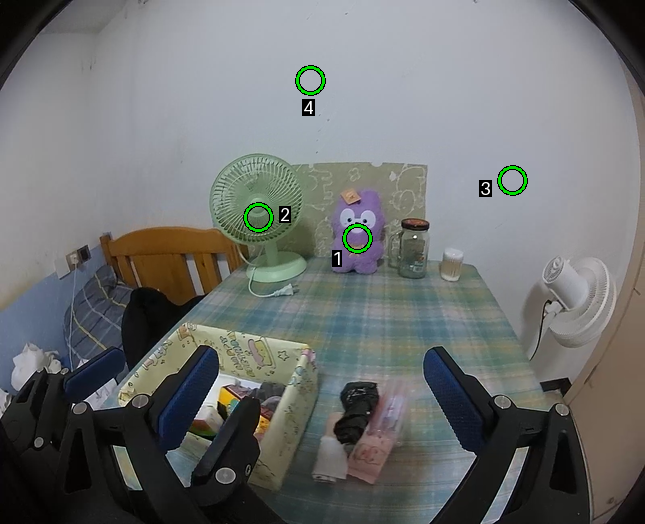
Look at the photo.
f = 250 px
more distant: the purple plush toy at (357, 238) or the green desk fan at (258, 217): the purple plush toy
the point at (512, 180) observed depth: 20 inches
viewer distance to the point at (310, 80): 21 inches
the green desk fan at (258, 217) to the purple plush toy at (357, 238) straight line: 10 inches
